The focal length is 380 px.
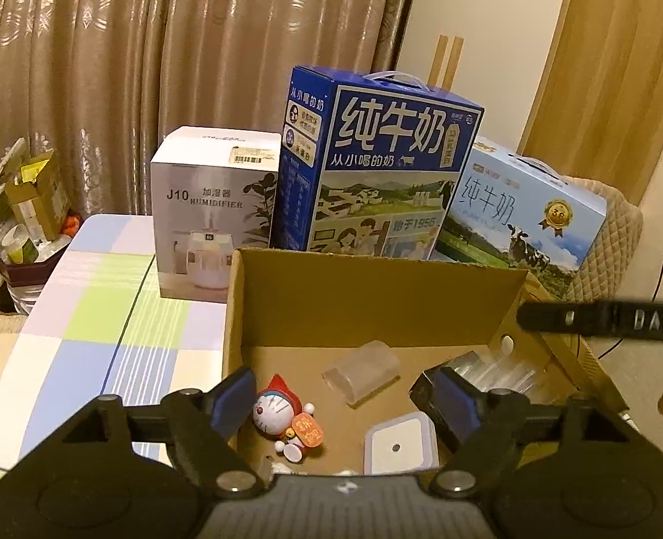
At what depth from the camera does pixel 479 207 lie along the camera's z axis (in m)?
0.582

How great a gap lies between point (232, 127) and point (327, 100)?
1.113 metres

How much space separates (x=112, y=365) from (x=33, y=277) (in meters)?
0.685

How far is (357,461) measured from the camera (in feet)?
1.033

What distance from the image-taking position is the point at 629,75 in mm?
539

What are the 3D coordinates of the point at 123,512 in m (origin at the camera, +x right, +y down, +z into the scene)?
(-0.035, 0.039, 0.045)

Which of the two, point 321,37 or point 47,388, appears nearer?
point 47,388

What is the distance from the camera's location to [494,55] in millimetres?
679

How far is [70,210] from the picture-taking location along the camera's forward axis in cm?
92.8

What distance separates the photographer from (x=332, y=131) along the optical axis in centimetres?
34.3

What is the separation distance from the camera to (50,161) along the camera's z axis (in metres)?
0.760

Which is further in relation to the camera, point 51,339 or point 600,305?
point 51,339

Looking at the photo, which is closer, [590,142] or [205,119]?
[590,142]

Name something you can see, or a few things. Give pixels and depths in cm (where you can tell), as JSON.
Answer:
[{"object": "cardboard box", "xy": [381, 291], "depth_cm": 38.0}, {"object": "clear plastic pack", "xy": [494, 374]}, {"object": "cat figurine", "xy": [284, 416], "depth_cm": 29.7}, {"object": "humidifier box", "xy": [211, 205], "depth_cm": 37.2}, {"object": "checked tablecloth", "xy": [105, 305], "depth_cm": 40.4}, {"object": "white-lidded case", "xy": [399, 444], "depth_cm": 28.5}]

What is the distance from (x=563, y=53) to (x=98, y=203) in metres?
1.645

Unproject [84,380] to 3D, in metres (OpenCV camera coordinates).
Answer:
(-0.257, 0.111, 0.315)

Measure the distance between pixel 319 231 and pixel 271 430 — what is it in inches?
8.47

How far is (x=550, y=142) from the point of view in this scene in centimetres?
62.1
